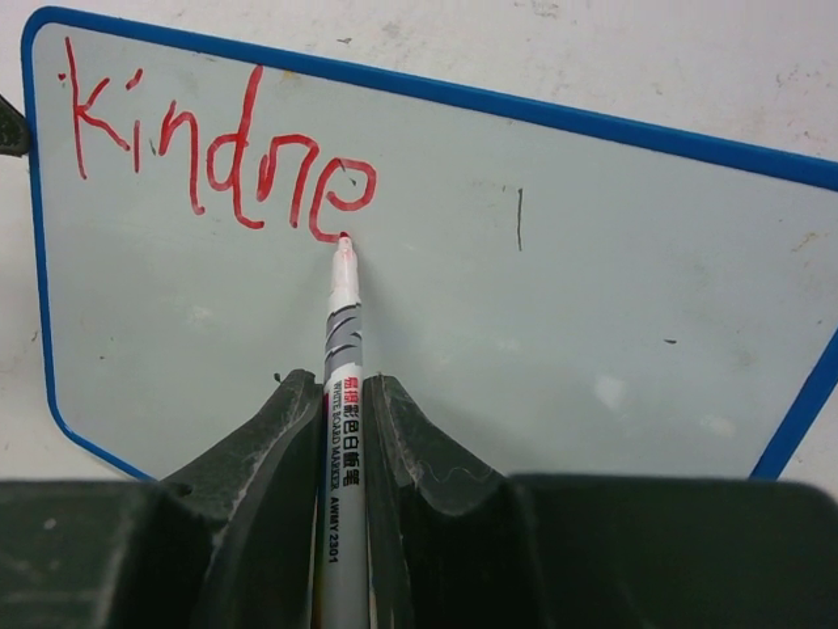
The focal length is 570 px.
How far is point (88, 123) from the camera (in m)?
0.232
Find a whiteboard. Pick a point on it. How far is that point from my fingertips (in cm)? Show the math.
Where the fingertips would meet: pixel (341, 383), depth ≈ 14.9 cm
Whiteboard: pixel (633, 275), depth ≈ 15.8 cm
Ahead = object depth − fingertip depth = 15.8 − 14.9 = 0.9 cm
Right of the fingertips ≈ 8.1 cm
Down from the fingertips ≈ -2.9 cm
Total distance = √(ahead² + right² + down²) = √(0.9² + 8.1² + (-2.9)²) = 8.7 cm
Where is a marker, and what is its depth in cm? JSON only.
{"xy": [339, 603], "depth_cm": 9.7}
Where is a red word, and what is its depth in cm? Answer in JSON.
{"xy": [178, 121], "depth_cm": 21.1}
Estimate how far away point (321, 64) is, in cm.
17.9
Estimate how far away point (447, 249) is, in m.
0.179
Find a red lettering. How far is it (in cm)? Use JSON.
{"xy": [240, 138], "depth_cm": 20.1}
